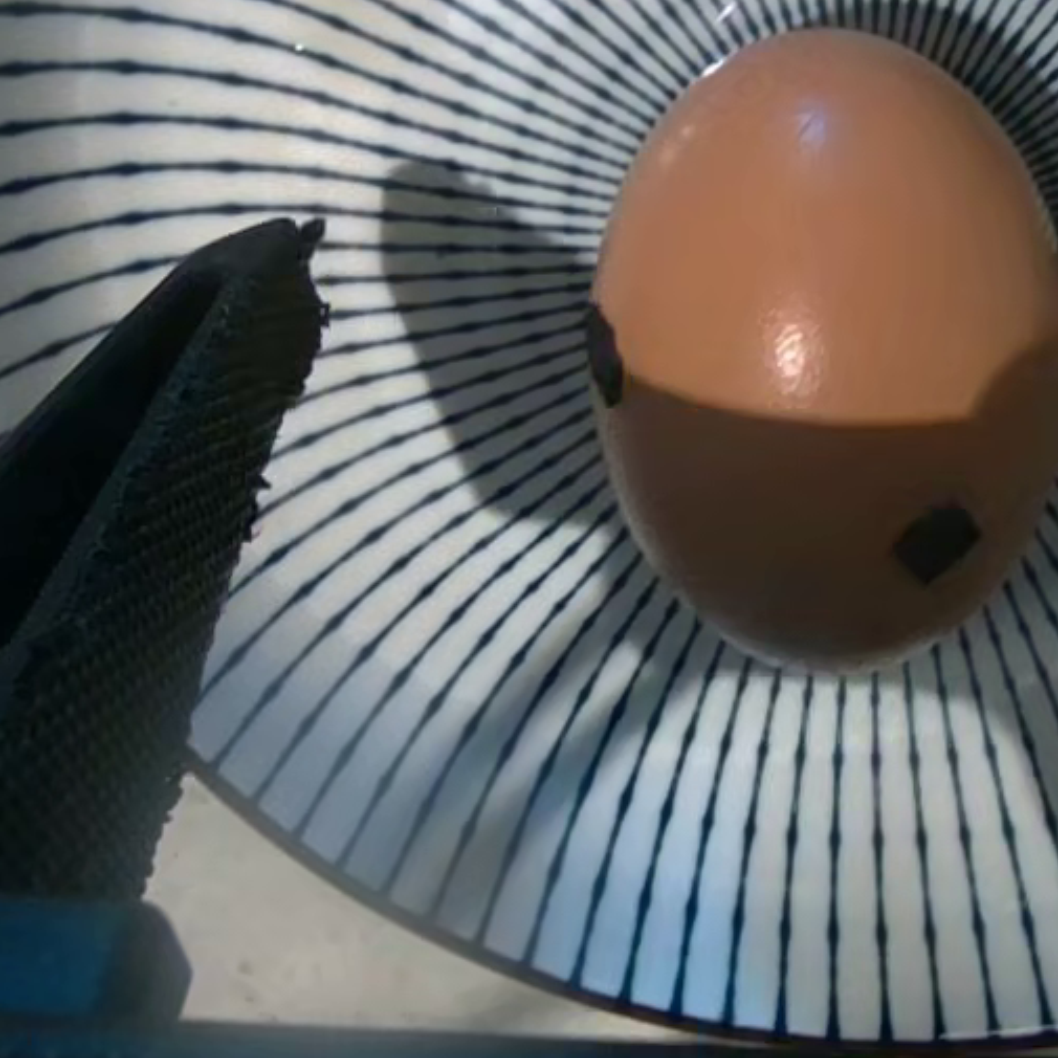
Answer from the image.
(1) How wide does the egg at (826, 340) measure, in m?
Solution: The egg at (826, 340): about 0.045 m.
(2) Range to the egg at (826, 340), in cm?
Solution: About 10.9 cm from the camera.
